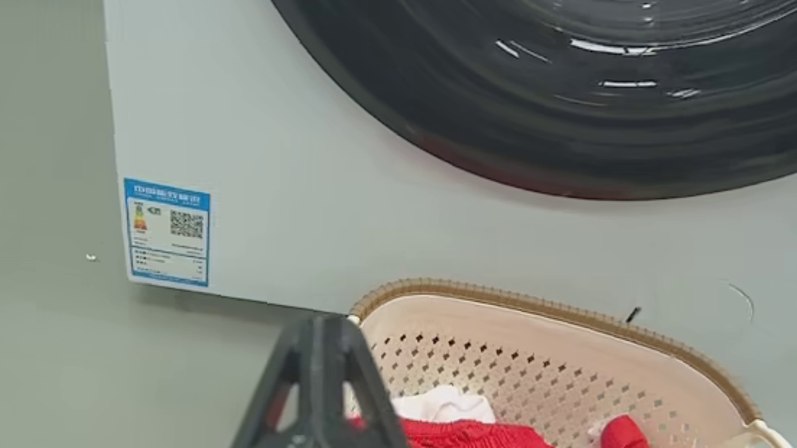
Question: how far is the blue sticker from the camera along each axis (x right, y down, z forward)? give three numbers in inches.
Answer: (-4.5, -3.4, 21.9)

